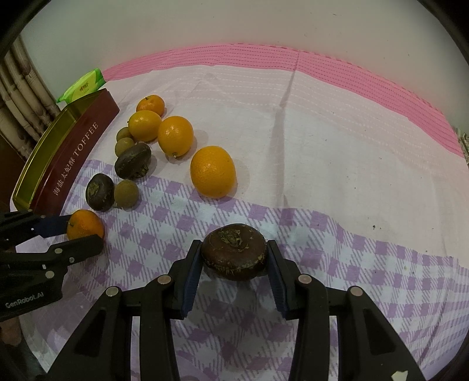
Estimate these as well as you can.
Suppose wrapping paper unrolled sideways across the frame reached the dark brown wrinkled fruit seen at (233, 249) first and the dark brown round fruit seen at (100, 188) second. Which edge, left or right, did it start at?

Right

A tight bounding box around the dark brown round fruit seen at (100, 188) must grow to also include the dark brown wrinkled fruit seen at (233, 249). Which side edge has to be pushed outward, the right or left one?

Right

